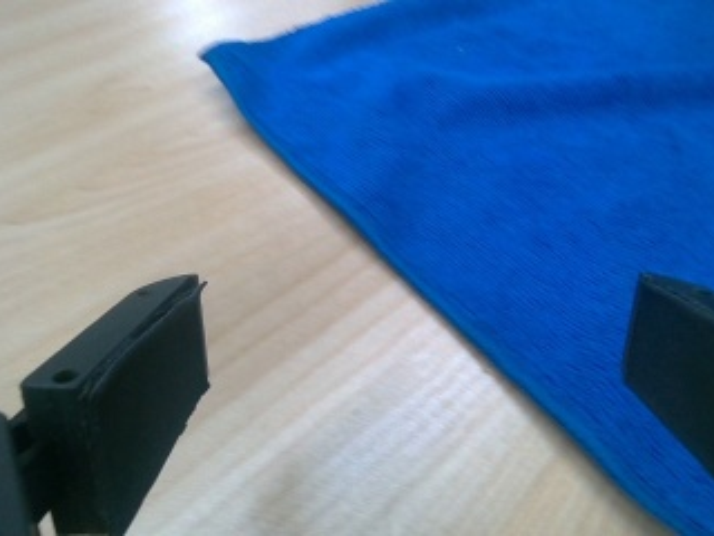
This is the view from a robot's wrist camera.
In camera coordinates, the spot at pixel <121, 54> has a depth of 0.271 m.
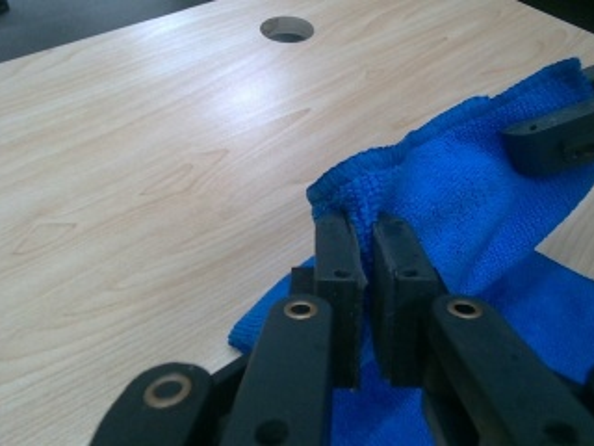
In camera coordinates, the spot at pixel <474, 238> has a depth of 0.129 m.
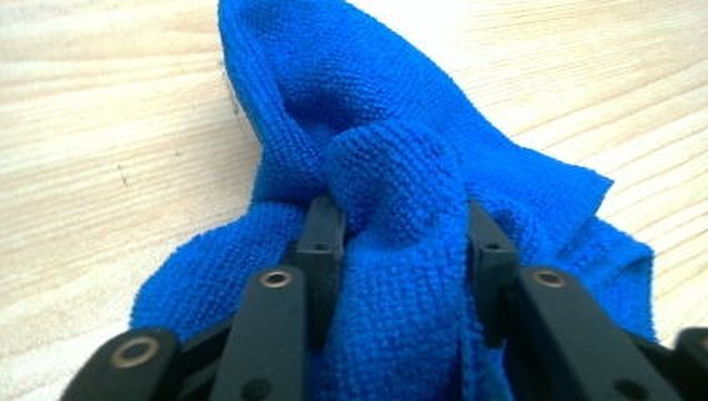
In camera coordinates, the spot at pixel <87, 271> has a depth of 0.107 m.
